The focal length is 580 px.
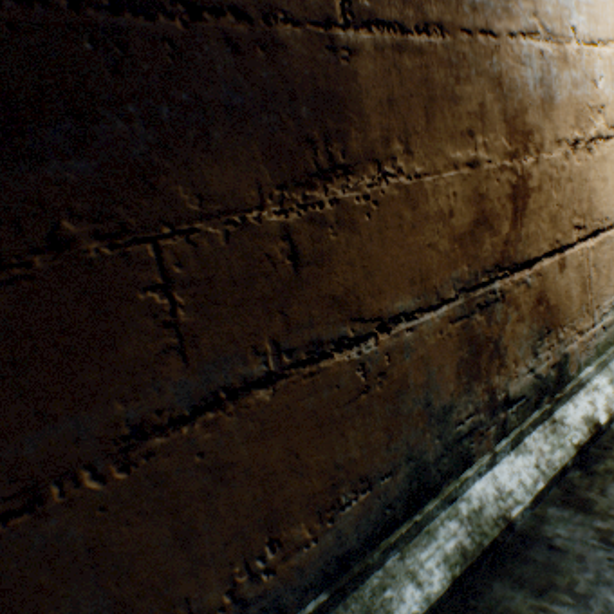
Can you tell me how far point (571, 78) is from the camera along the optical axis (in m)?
1.75

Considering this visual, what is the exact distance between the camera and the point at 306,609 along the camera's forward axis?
1152 mm

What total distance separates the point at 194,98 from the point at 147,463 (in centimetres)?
58

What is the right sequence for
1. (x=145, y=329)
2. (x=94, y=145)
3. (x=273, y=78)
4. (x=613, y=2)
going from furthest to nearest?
(x=613, y=2)
(x=273, y=78)
(x=145, y=329)
(x=94, y=145)

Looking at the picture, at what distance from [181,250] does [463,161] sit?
2.60ft

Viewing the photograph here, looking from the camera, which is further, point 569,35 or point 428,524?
point 569,35

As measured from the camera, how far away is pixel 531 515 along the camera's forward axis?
150cm

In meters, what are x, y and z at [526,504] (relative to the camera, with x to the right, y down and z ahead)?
(0.59, 0.53, 1.50)

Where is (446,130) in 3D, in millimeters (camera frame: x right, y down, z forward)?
(346, -433, 1361)

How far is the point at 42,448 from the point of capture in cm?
86

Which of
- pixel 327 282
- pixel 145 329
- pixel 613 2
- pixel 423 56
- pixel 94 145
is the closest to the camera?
pixel 94 145

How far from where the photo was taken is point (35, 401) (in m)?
0.85

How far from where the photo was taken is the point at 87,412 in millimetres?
888

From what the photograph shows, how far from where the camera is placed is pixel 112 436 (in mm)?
912

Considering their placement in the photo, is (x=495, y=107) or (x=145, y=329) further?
(x=495, y=107)

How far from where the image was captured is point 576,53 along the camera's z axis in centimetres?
177

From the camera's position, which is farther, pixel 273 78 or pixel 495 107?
pixel 495 107

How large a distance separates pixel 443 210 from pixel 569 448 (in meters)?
0.87

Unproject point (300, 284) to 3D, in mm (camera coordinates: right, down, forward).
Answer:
(-5, -45, 1109)

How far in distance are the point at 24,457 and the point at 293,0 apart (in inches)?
34.2

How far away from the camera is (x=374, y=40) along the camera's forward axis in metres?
1.20

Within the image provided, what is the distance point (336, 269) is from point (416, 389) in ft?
1.22

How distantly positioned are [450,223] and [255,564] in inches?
33.7
